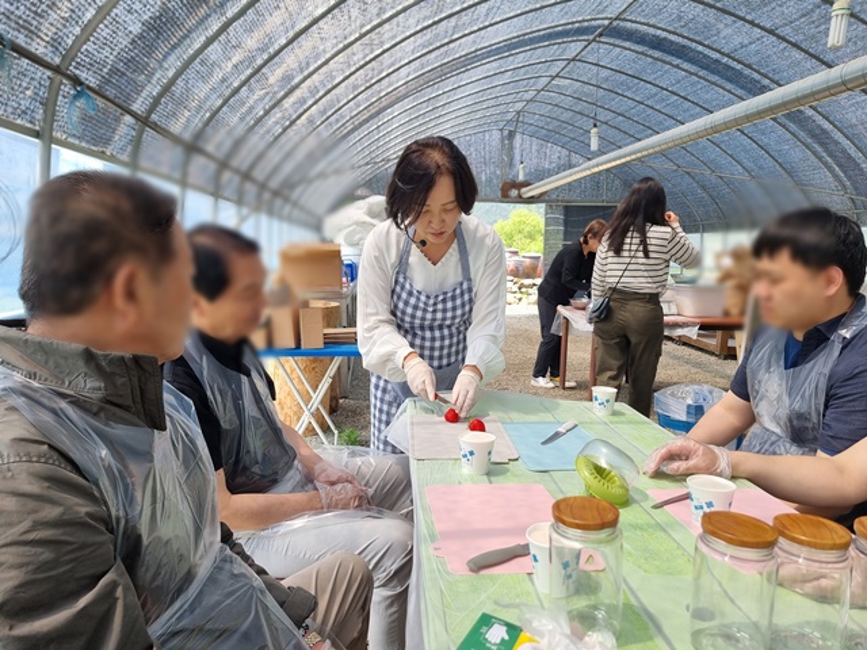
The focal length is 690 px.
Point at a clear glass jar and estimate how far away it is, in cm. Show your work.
Location: (587, 564)
Edges: (580, 497), (592, 630)
Size in the image = √((592 - 580)² + (630 - 497)²) = 134 px
Physical size ≈ 16.7 cm
Depth = focal length × physical size / size in the image = 690 × 16.7 / 134 = 86.0 cm
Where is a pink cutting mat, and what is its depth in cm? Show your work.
Location: (740, 504)
Edges: (650, 497), (794, 511)
Size in the image = √((794 - 650)² + (511 - 497)²) = 145 px
Physical size ≈ 24.3 cm
Depth = focal length × physical size / size in the image = 690 × 24.3 / 145 = 115.6 cm
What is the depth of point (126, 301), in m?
0.508
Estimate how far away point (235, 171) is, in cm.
52.7
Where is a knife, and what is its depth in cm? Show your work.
Location: (496, 557)
Edges: (466, 565), (529, 547)
Size in the image = √((529 - 466)² + (565 - 547)²) = 66 px
Physical size ≈ 9.1 cm
Depth = focal length × physical size / size in the image = 690 × 9.1 / 66 = 95.1 cm
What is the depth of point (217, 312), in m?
0.517
